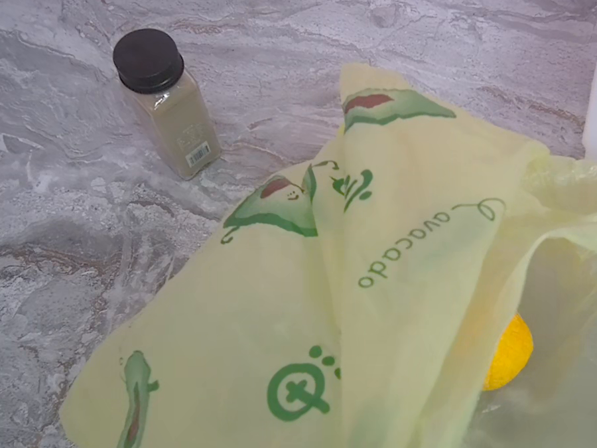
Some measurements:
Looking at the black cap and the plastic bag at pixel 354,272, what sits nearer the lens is the plastic bag.
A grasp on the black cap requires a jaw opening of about 41 mm.
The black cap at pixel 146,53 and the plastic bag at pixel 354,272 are 267 mm apart.
